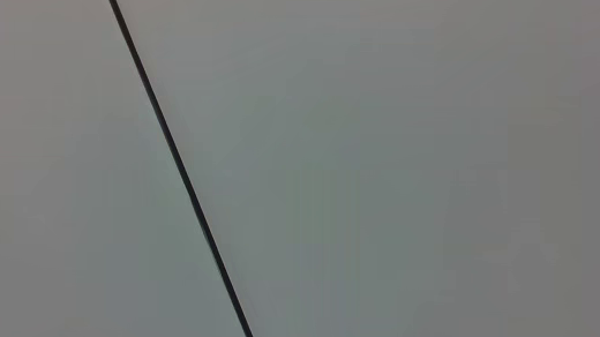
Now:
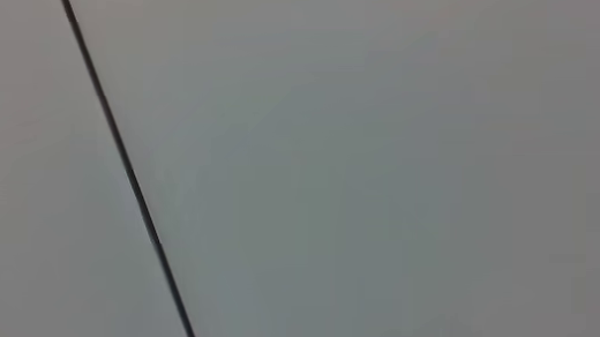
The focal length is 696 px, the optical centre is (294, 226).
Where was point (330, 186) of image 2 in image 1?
[369, 173]
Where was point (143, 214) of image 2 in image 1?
[195, 206]
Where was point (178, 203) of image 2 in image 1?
[227, 195]
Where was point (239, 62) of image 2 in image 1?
[280, 61]
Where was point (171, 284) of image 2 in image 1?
[222, 271]
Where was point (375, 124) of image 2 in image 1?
[410, 112]
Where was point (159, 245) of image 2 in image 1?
[211, 234]
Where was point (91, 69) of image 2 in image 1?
[143, 74]
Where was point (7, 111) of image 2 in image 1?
[66, 115]
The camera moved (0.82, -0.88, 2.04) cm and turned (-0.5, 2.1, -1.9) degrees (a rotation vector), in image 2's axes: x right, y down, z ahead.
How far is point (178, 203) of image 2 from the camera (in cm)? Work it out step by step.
In image 1: (227, 195)
Lens distortion: small
With the camera's turn undone = (227, 195) rotated by (0.5, -2.1, 1.9) degrees = (202, 186)
Disparity in x = 202 − 178 = 24 px
Pixels from centre = 202 − 294 = -92 px
Depth = (focal length × move right − pixels from centre × move ahead) ÷ disparity = (696 × 0.82 − (-92) × 2.04) ÷ 24 = (570.72 − (-187.68)) ÷ 24 = 758.4 ÷ 24 = 31.6 cm
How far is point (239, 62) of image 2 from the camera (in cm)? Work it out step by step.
In image 1: (280, 61)
Lens distortion: small
With the camera's turn undone = (280, 61) rotated by (0.5, -2.1, 1.9) degrees = (260, 54)
Disparity in x = 260 − 239 = 21 px
Pixels from centre = 260 − 294 = -34 px
Depth = (focal length × move right − pixels from centre × move ahead) ÷ disparity = (696 × 0.82 − (-34) × 2.04) ÷ 21 = (570.72 − (-69.36)) ÷ 21 = 640.08 ÷ 21 = 30.5 cm
